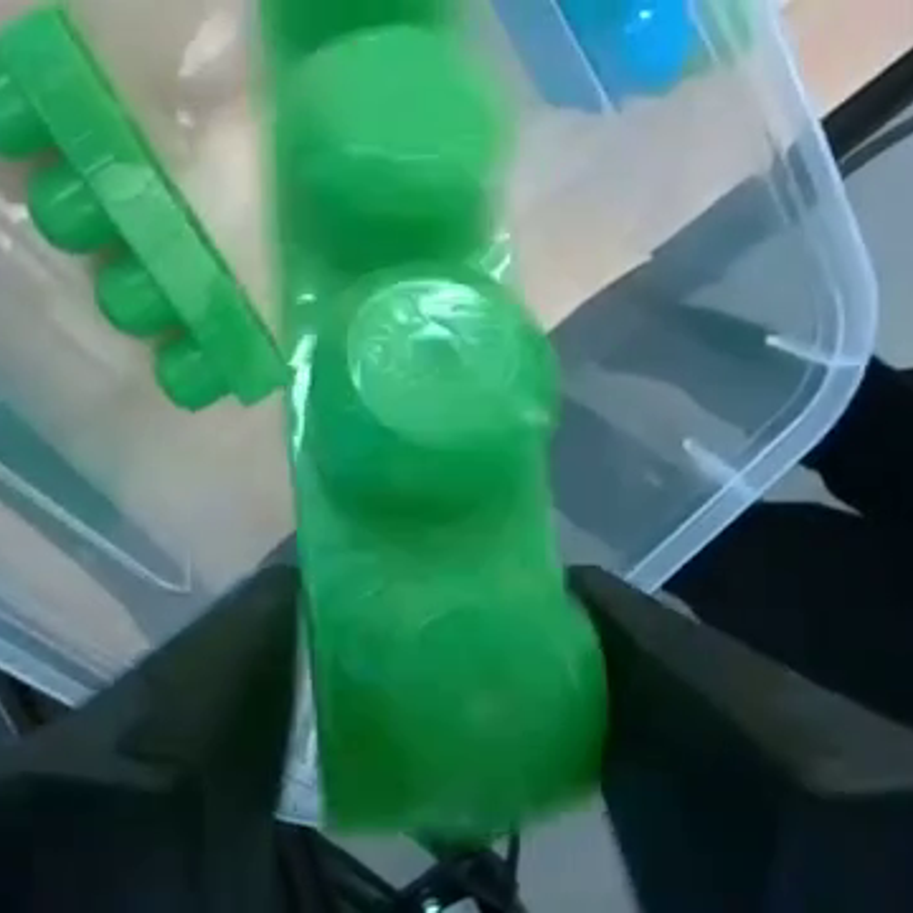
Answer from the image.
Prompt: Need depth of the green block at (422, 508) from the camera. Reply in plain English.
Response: About 8 cm from the camera.

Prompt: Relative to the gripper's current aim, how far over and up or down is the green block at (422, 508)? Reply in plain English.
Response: Adjust 0 cm to the left and 2 cm up.

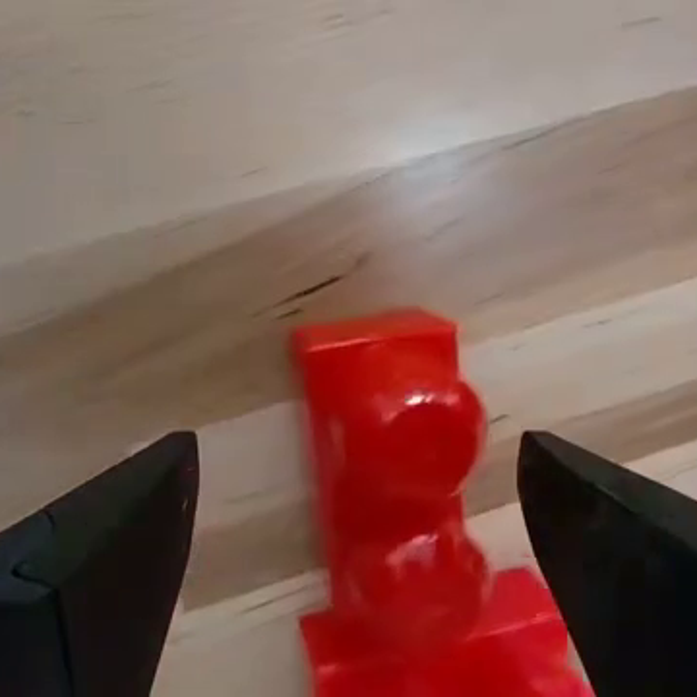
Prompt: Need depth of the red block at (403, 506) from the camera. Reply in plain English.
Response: About 12 cm from the camera.

